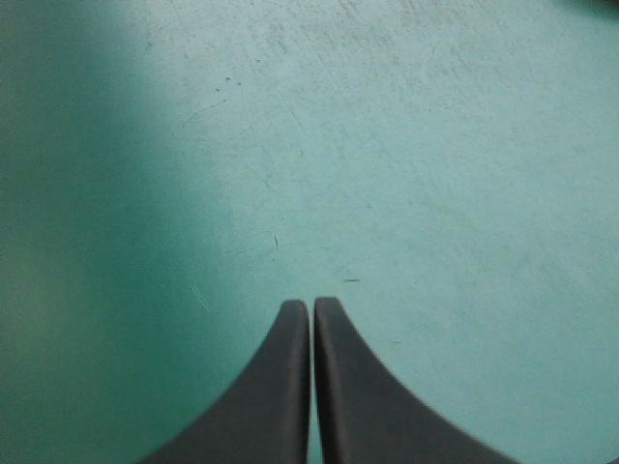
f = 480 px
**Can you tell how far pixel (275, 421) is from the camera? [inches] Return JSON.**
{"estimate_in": 2.7}

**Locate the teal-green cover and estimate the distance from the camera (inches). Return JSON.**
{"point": [387, 145], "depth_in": 12.9}

